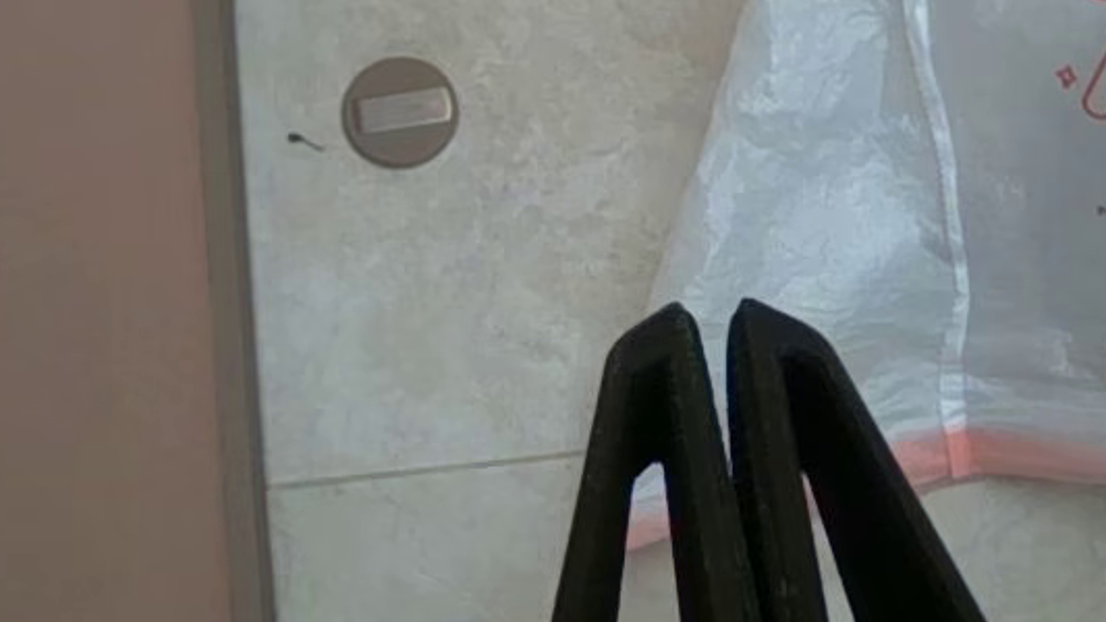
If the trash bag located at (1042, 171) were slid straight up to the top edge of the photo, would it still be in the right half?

yes

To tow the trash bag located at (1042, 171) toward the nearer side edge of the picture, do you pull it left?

no

